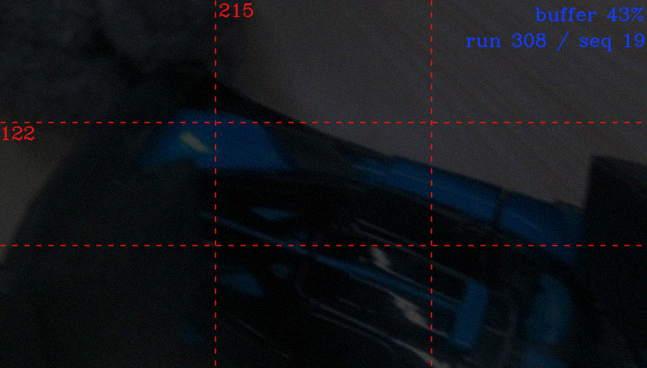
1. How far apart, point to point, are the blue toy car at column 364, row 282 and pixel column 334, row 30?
approx. 0.102 m
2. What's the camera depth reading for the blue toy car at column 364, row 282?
approx. 0.091 m
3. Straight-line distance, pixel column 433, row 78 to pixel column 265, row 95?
approx. 0.050 m
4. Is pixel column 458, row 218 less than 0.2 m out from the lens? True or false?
true
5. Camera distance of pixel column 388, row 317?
approx. 0.089 m
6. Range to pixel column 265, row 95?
approx. 0.160 m
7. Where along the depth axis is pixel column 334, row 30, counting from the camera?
approx. 0.169 m
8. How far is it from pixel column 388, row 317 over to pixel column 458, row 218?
approx. 0.023 m
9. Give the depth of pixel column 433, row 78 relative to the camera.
approx. 0.155 m
